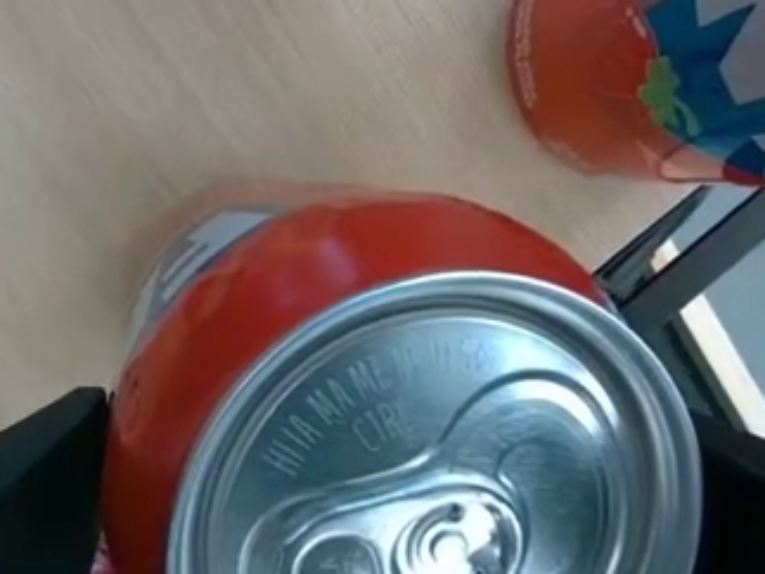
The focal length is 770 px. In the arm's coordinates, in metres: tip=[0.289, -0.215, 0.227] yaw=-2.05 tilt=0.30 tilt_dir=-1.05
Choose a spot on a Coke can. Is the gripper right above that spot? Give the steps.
Coke can: at (406, 485)
Where the gripper would land: (377, 427)
Offset right in the image ≈ -0.005 m, ignoring height (the point only appears right of the landing spot because of the viewpoint)
Offset up in the image ≈ 0.002 m
Image right, in the arm's axes = (cos(yaw), sin(yaw)) = (cos(-2.05), sin(-2.05)) = (-0.461, -0.887)
Image up, in the arm's axes = (-sin(yaw), cos(yaw)) = (0.887, -0.461)
Move = offset right × image right + offset up × image up = -0.005 × (-0.461, -0.887) + 0.002 × (0.887, -0.461) = (0.004, 0.004) m
Goal = tip + move = (0.289, -0.215) + (0.004, 0.004) = (0.293, -0.211) m
Length of the move = √(0.004² + 0.004²) = 0.006 m
Lined up (within 0.02 m)? 0.006 < 0.02, so yes
